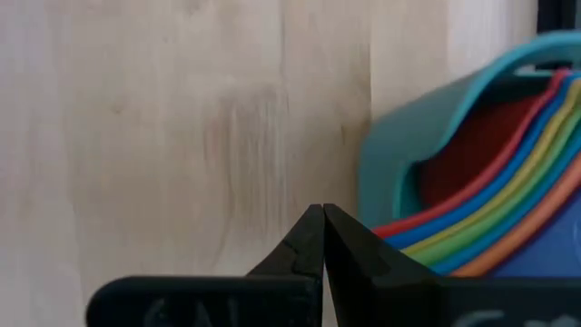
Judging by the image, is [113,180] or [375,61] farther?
[375,61]

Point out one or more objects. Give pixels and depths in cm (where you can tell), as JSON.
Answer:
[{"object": "basket", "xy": [413, 136]}, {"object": "measuring cups", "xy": [491, 222], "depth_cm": 9.1}]

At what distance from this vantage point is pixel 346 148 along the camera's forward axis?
159 mm

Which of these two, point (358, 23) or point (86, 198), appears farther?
point (358, 23)

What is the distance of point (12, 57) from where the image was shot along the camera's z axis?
0.116m

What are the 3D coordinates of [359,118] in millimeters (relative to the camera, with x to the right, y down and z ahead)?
(37, -25, 161)

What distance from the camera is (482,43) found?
182 millimetres

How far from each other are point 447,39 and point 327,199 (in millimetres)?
120

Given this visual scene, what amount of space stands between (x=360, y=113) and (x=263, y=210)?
0.242 feet

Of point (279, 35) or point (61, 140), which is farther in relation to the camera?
point (279, 35)

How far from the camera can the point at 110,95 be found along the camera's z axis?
127mm

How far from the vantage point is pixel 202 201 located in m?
0.140

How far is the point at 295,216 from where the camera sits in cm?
15.4

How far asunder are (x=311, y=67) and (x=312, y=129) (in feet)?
0.105

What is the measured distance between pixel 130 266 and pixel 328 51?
0.467 feet

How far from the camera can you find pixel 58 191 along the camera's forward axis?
123 mm

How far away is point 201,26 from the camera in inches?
5.34

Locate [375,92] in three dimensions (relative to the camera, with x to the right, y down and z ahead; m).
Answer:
(0.047, -0.040, 0.163)
